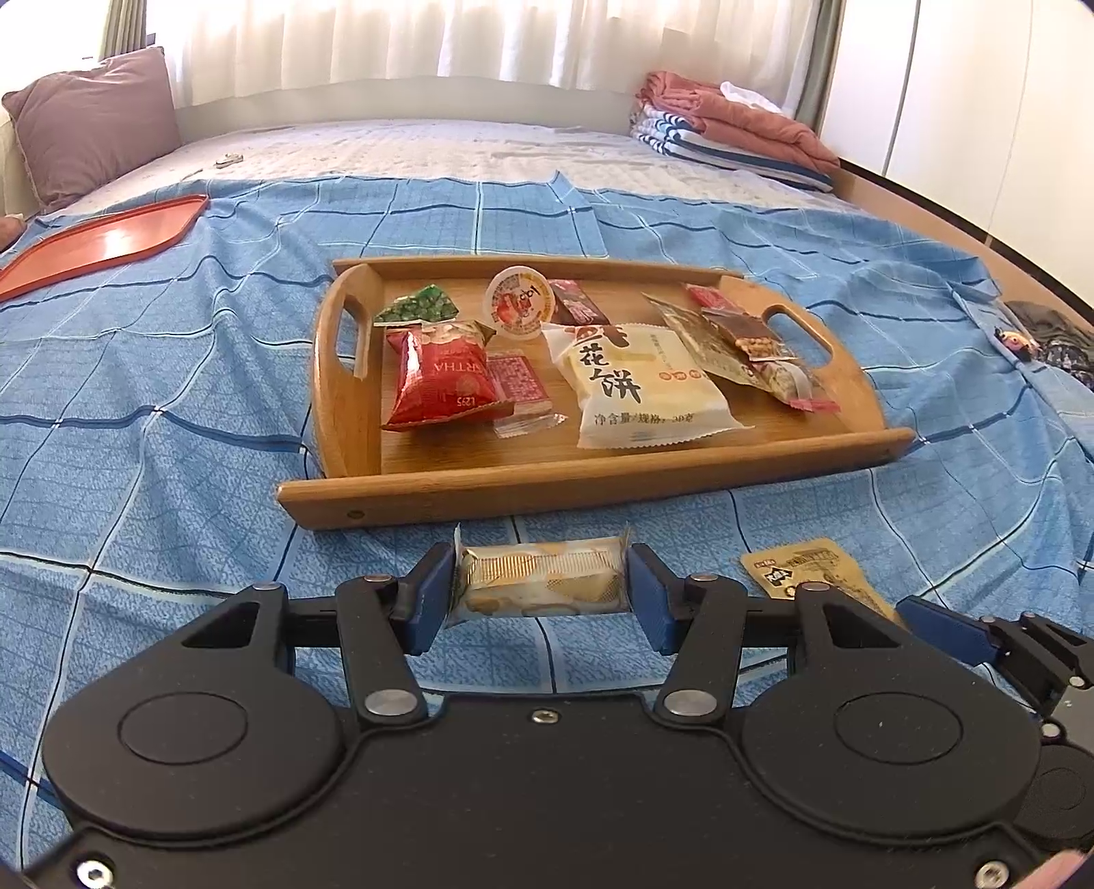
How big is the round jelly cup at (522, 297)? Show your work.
True span ≈ 4.8 cm
Edge pixels: (496, 331), (540, 274)
Span in pixels = √((540 − 496)² + (331 − 274)²) = 72 px
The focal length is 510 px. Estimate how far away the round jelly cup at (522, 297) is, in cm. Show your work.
Depth = focal length × true span ÷ span in pixels = 510 × 4.8 ÷ 72 = 34.0 cm
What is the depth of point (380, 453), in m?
0.239
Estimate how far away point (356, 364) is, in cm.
28.4
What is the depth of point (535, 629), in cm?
18.3
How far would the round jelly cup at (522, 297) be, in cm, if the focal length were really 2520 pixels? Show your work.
Depth = focal length × true span ÷ span in pixels = 2520 × 4.8 ÷ 72 = 168.0 cm
